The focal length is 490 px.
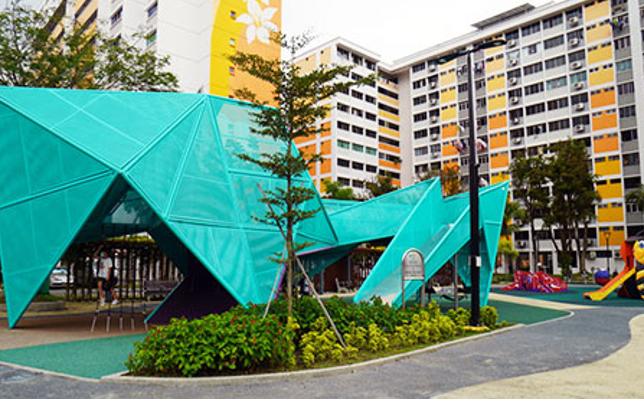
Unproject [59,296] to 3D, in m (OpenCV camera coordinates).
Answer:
(-15.15, 5.58, 27.39)

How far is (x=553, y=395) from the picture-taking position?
6.94 meters

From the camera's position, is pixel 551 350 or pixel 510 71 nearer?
pixel 551 350

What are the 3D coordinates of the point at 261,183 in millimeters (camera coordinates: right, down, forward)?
(-1811, -462, 14446)

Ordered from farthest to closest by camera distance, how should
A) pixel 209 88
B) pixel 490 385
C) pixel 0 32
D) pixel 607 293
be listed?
pixel 209 88 → pixel 607 293 → pixel 0 32 → pixel 490 385

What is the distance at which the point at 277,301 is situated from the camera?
11.9 meters

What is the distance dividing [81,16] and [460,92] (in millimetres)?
51391

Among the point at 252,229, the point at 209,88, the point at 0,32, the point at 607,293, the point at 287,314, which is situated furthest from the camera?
the point at 209,88

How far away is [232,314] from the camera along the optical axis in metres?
9.20

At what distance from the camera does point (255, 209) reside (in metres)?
14.0

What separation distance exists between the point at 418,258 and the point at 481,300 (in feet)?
20.7

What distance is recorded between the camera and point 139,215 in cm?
1627

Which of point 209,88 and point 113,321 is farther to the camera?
point 209,88

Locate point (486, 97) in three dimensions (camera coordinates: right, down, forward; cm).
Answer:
(2272, -1414, 6924)

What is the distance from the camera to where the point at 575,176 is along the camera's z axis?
4241 cm

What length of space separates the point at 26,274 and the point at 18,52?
38.2 ft

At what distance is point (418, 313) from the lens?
12631 mm

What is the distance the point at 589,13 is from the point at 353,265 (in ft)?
159

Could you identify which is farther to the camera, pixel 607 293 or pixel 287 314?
pixel 607 293

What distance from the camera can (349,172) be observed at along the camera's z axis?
224 ft

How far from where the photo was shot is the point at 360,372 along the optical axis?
27.8ft

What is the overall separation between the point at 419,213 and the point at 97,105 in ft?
35.1

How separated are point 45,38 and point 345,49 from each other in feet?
178
